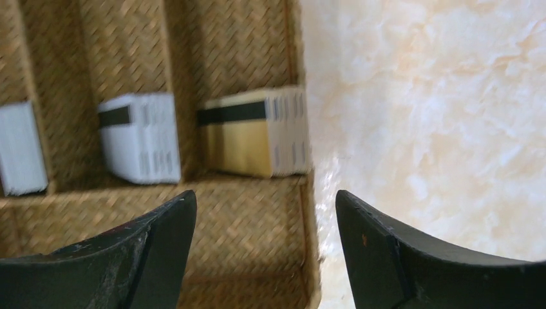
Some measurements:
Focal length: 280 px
**Question:** The brown woven tray located at (89, 51) within 300 millimetres of the fingers' ends? Return a boolean.
**Answer:** True

